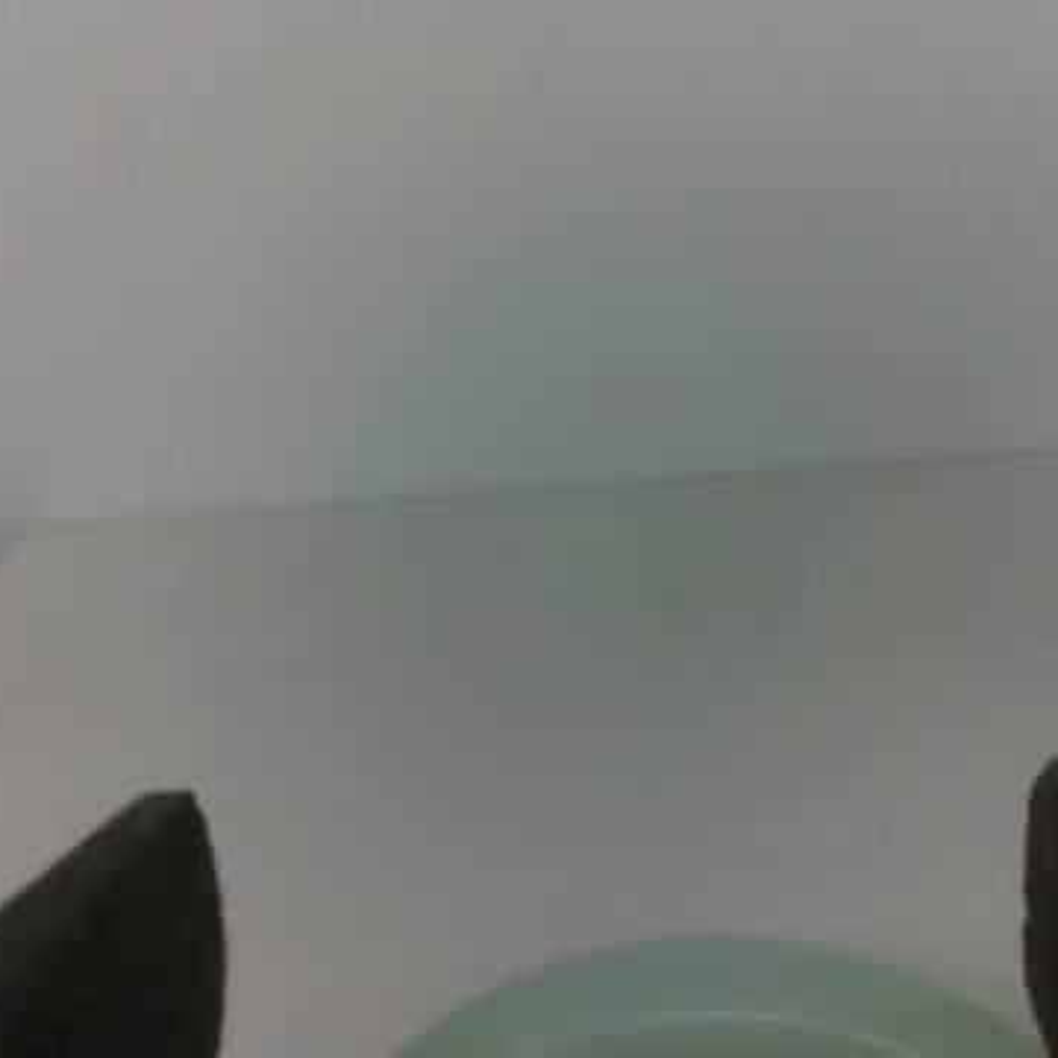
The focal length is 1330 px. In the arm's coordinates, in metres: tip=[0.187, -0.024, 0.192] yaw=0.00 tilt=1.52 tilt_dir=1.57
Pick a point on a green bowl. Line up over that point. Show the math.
Green bowl: pixel (724, 1009)
Spot straight below the gripper: below the picture
Error right in the picture ≈ 0.031 m
Error up in the picture ≈ 0.168 m
Picture right, in the arm's axes = (cos(yaw), sin(yaw)) = (cos(0.00), sin(0.00)) = (1.000, 0.000)
Picture up, in the arm's axes = (-sin(yaw), cos(yaw)) = (0.000, 1.000)
Move = error right × picture right + error up × picture up = 0.031 × (1.000, 0.000) + 0.168 × (0.000, 1.000) = (0.031, 0.168) m
New position = tip + move = (0.187, -0.024) + (0.031, 0.168) = (0.218, 0.144) m
Length of the move = √(0.031² + 0.168²) = 0.171 m
Lined up before the move (within 0.02 m)? 0.171 ≥ 0.02, so no
